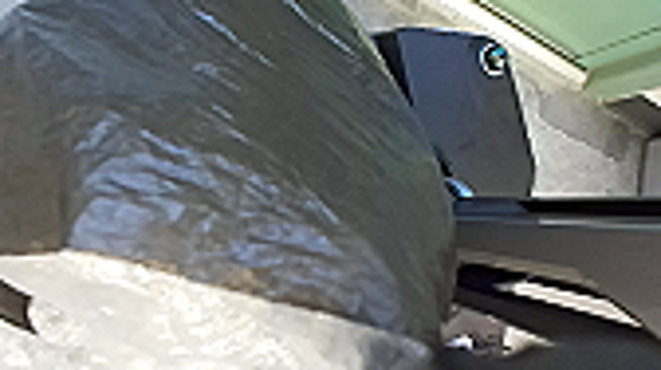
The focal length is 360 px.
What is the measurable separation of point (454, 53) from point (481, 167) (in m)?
0.192

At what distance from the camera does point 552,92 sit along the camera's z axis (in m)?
1.142

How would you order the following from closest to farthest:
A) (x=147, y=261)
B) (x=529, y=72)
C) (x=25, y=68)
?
(x=147, y=261)
(x=25, y=68)
(x=529, y=72)

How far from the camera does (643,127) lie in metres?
1.334

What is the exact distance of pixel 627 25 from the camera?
1.034 m

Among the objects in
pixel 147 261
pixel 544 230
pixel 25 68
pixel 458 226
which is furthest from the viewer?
pixel 458 226

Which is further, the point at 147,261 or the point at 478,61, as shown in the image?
the point at 478,61

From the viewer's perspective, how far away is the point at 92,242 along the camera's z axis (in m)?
0.107

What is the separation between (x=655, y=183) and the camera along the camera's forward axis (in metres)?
1.291

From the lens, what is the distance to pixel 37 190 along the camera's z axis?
116mm

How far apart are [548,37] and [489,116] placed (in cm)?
78.5

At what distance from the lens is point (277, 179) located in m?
0.138

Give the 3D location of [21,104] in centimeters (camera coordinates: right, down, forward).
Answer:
(-11.6, -3.1, 13.4)

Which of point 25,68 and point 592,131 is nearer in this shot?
point 25,68

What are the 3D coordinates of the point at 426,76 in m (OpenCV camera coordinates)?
(0.151, -0.169, 0.556)

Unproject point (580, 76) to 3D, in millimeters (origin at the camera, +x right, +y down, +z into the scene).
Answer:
(848, -369, 1208)

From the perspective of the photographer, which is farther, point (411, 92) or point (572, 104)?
point (572, 104)

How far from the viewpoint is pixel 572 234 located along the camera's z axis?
17.7cm

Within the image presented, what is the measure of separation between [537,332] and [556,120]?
3.865 feet

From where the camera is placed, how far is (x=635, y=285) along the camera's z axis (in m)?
0.152

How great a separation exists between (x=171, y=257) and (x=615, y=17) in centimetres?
135.7

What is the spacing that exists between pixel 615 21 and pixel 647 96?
374 mm

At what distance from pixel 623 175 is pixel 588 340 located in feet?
4.754
